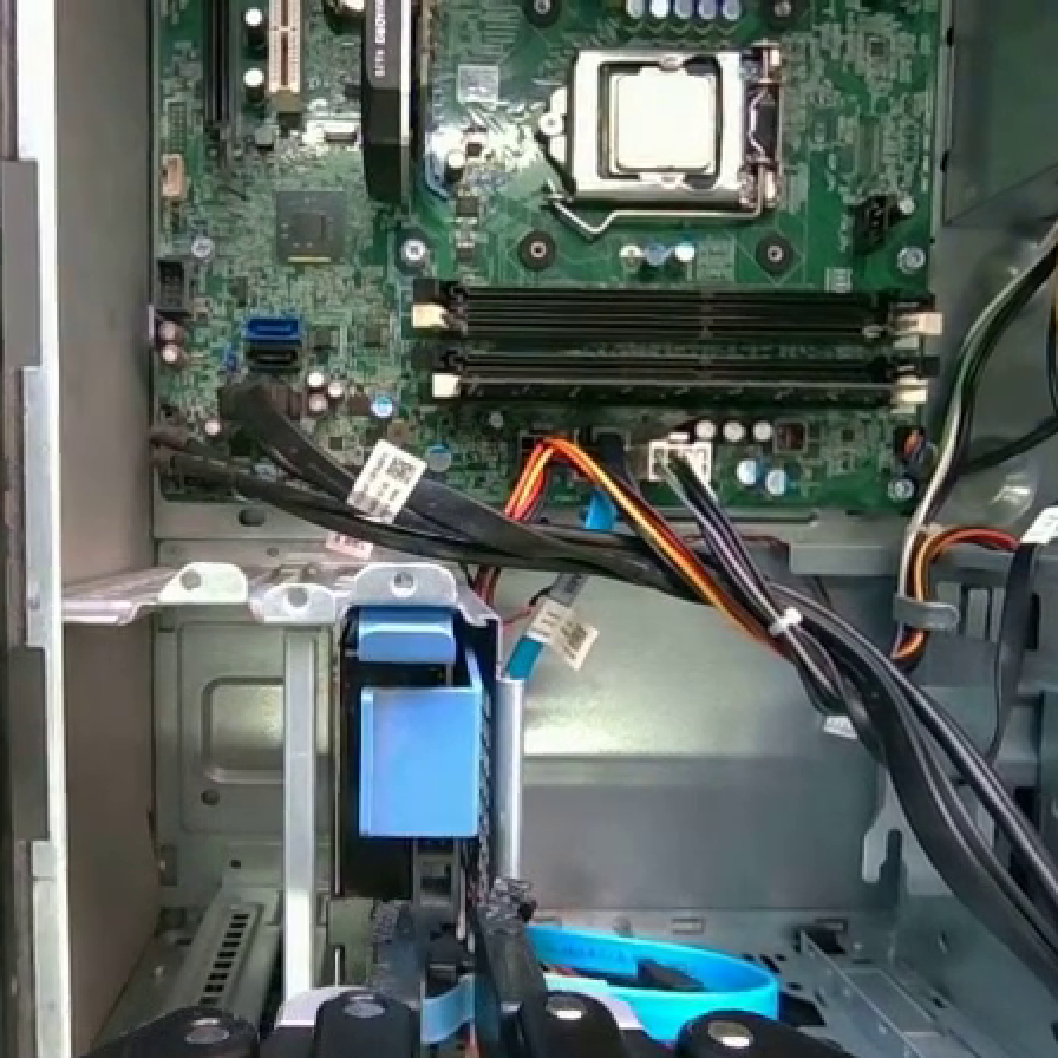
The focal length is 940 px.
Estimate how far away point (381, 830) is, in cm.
16.2
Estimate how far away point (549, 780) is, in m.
0.322
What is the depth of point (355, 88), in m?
0.286
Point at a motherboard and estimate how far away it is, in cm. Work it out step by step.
Pixel: (482, 225)
Opposite edges: (157, 250), (927, 256)
Apparent size = √((927 − 157)² + (256 − 250)²) = 770 px
Real size ≈ 24.2 cm
Depth = focal length × real size ÷ apparent size = 940 × 24.2 ÷ 770 = 29.5 cm
